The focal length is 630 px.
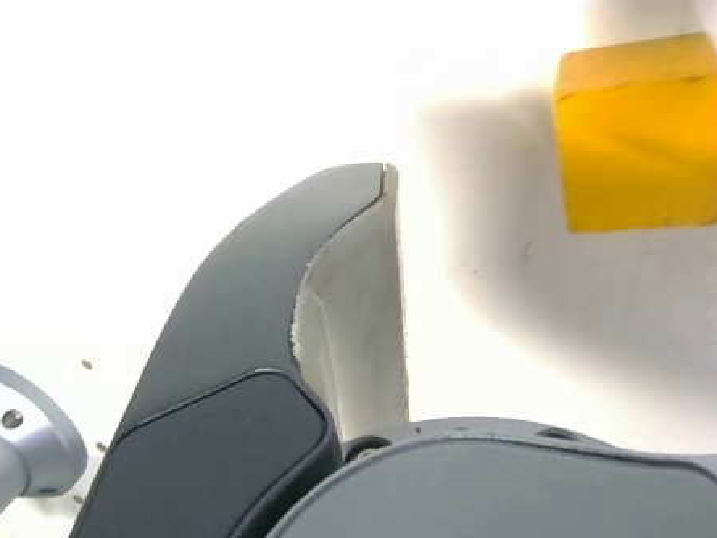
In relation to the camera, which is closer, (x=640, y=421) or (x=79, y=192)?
(x=640, y=421)

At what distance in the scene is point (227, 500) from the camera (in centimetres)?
6.4

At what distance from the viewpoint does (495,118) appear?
200mm

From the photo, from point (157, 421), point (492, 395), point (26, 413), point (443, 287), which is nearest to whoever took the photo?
point (157, 421)

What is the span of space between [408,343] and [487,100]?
110 millimetres

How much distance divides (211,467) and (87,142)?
0.23 m

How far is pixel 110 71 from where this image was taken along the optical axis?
9.46 inches

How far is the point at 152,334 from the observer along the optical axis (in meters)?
0.32

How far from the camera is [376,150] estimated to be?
0.725 ft

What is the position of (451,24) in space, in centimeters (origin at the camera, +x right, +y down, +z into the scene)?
(2.9, -7.6, 18.9)

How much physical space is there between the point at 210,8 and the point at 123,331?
0.17 meters

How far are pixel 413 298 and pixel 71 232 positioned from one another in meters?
0.16

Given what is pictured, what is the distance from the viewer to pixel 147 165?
0.26 meters

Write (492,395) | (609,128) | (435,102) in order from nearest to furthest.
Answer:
(609,128) → (435,102) → (492,395)

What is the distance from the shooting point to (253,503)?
0.06 m

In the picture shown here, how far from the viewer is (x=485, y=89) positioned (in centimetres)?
19.6

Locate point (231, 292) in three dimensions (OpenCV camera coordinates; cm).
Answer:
(-1.7, 0.3, 8.7)

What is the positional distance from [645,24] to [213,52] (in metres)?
0.14

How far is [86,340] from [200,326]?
0.28m

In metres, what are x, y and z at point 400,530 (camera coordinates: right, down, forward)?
(0.004, 0.023, 0.056)

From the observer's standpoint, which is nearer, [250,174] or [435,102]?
[435,102]

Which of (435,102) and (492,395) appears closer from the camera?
(435,102)

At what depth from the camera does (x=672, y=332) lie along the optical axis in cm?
22.1
